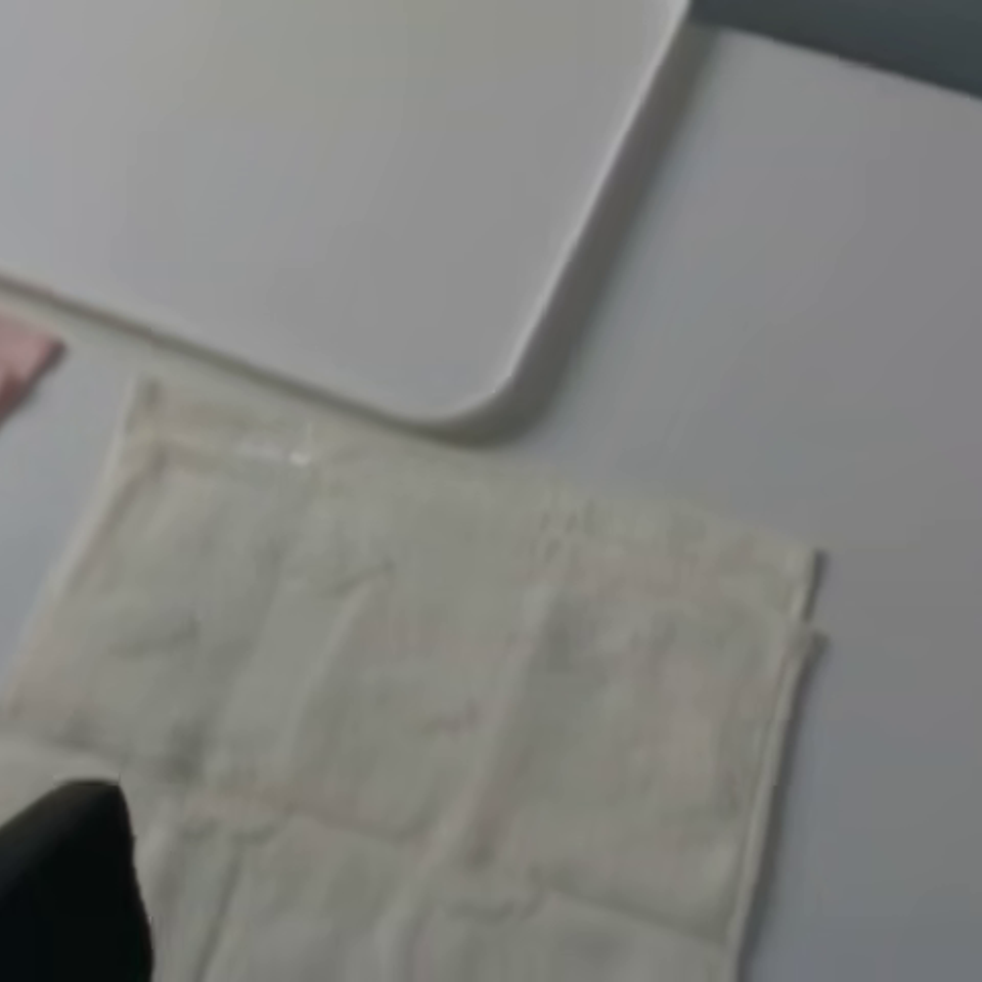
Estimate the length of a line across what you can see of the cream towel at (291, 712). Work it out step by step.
Physical span ≈ 24.9 cm
Edges: (22, 652), (768, 820)
Apparent span = √((768 − 22)² + (820 − 652)²) = 765 px
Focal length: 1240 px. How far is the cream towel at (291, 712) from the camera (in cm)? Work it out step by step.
Depth = focal length × physical span ÷ apparent span = 1240 × 24.9 ÷ 765 = 40.4 cm
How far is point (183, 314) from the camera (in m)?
0.47
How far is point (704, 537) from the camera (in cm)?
43.9
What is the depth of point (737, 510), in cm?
44.4
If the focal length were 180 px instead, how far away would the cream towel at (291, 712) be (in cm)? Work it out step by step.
Depth = focal length × physical span ÷ apparent span = 180 × 24.9 ÷ 765 = 5.9 cm
